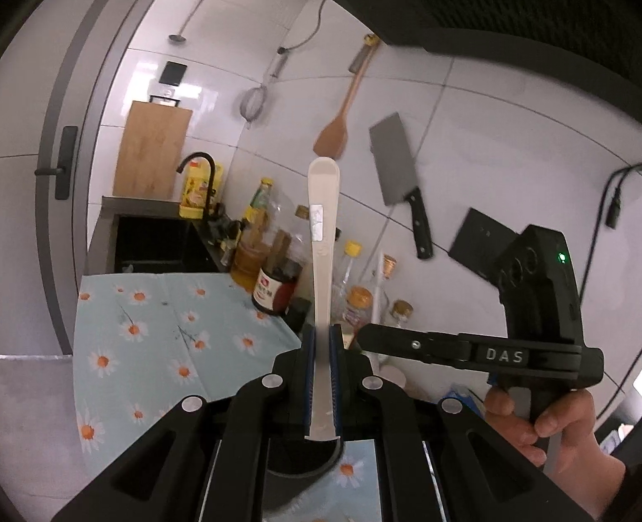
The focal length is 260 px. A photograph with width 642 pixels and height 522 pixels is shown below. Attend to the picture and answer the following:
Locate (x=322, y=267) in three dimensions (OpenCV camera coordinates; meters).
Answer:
(0.001, 0.003, 0.127)

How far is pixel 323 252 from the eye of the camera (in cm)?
12.8

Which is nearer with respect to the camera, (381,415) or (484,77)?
(381,415)

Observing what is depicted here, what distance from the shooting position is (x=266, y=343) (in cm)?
50.0

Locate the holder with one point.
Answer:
(306,465)

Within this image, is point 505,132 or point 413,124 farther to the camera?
point 413,124

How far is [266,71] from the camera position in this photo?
0.834 meters

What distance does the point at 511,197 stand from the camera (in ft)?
1.014

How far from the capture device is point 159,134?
723 mm

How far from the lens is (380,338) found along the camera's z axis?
0.517 ft

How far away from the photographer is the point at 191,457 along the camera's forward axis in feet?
0.148

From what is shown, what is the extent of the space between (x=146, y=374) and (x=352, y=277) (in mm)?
432

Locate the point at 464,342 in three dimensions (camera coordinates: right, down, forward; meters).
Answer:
(0.074, 0.042, 0.114)

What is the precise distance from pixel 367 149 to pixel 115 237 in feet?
2.449

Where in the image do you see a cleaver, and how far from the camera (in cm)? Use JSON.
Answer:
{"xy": [400, 164], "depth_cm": 44.1}

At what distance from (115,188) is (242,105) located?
57.2 cm

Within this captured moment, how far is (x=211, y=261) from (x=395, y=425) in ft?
2.480

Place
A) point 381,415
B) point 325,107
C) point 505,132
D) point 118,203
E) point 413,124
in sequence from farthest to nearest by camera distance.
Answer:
point 118,203
point 325,107
point 413,124
point 505,132
point 381,415

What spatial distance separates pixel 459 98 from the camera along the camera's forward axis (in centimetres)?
35.4
